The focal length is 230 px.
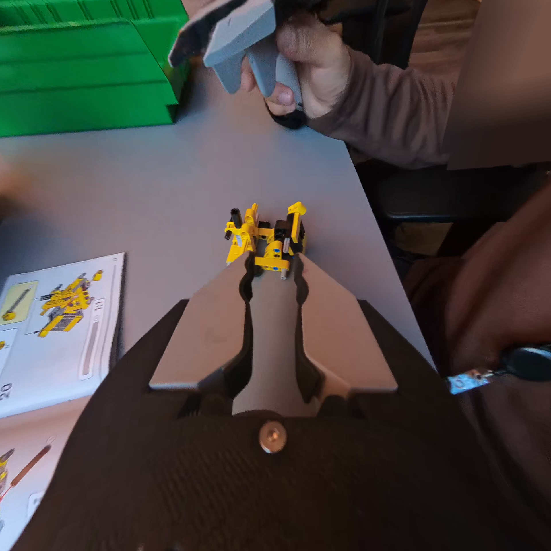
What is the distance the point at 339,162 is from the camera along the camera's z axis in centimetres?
26.7

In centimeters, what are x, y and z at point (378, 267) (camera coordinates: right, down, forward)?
(9.0, -0.7, 20.3)

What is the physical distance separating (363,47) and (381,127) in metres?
0.64

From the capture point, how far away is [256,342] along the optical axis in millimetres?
176

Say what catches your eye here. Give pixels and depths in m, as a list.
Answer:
- open instruction booklet [59,322]: 0.186 m
- grey table [149,184]: 0.262 m

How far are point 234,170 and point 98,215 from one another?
0.15 m

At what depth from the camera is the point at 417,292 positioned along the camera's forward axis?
11.83 inches

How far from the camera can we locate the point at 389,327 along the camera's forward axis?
0.08 m

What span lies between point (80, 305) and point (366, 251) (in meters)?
0.25

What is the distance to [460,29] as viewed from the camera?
7.043 feet

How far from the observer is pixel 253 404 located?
157 mm

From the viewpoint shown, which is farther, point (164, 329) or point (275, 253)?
point (275, 253)

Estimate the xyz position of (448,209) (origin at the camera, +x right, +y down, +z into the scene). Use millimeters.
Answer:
(214, -82, 287)

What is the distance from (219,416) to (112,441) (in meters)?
0.02

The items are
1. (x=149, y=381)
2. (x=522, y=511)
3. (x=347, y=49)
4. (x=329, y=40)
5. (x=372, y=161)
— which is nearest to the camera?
(x=149, y=381)

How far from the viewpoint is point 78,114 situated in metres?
0.29

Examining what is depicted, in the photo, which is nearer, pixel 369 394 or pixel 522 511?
pixel 369 394

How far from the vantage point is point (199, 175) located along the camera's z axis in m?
0.27
